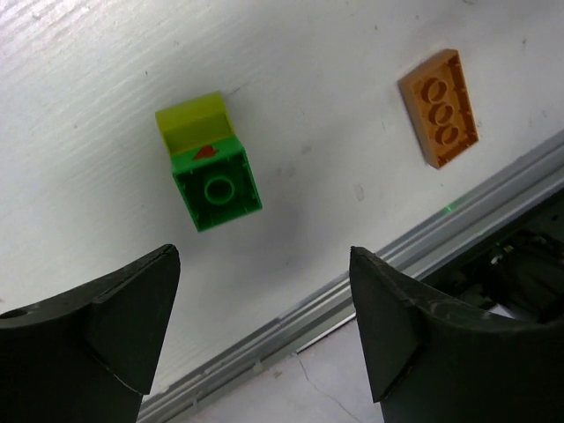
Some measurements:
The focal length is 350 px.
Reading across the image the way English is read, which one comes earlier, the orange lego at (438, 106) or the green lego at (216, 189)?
the green lego

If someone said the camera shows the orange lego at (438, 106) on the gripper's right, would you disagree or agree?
agree

